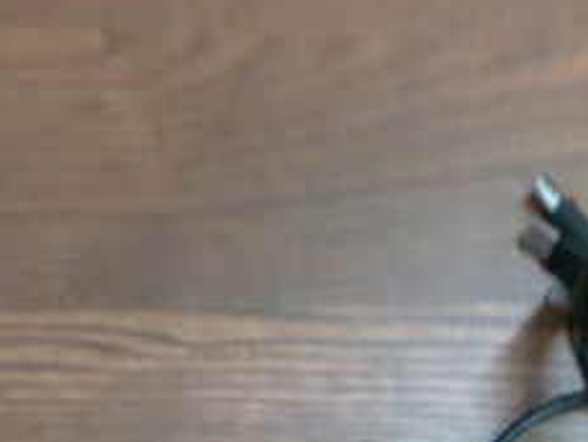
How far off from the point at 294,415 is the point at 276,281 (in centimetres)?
5.1

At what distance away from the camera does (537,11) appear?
36.5cm

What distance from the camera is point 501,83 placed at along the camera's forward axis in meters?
0.350

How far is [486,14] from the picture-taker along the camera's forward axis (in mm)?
365

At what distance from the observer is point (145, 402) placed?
30.3 centimetres

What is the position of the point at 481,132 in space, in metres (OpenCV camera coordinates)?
(0.077, -0.037, 0.341)

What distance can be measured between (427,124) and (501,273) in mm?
70

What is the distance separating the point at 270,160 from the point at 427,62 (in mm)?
79

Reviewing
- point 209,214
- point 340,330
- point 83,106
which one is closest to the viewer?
point 340,330

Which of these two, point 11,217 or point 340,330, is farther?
point 11,217

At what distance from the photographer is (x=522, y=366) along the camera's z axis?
300 mm

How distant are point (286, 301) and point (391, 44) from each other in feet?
0.400

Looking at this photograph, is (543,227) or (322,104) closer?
(543,227)

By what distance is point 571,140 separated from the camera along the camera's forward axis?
33.7 cm

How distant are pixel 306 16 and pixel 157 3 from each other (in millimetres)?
62

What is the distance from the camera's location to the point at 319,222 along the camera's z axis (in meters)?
0.328

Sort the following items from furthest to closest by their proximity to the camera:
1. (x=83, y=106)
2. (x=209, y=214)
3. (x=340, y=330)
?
(x=83, y=106) > (x=209, y=214) > (x=340, y=330)

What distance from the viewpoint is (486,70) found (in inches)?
13.91

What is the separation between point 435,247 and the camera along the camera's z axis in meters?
0.321

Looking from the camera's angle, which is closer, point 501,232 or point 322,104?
point 501,232

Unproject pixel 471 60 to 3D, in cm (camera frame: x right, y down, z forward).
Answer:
(7.6, -6.8, 35.5)

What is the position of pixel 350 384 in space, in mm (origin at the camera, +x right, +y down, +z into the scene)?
(21, 59, 301)

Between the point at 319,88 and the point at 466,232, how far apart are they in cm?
8.6
